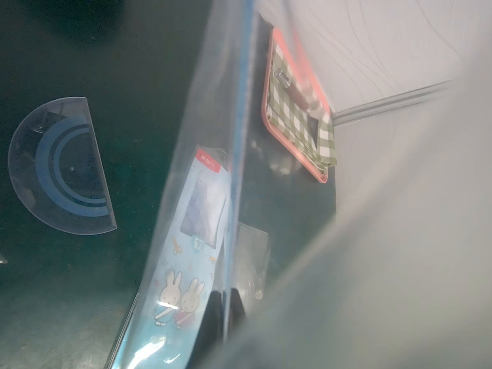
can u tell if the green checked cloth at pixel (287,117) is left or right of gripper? right
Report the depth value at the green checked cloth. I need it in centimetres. 42.1 cm
